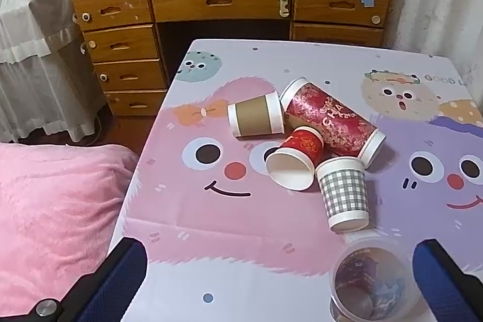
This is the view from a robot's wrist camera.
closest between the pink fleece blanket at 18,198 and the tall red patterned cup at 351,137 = the tall red patterned cup
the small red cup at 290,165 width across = 6.6 centimeters
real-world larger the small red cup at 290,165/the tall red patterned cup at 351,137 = the tall red patterned cup
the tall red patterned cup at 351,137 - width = 6.1 centimeters
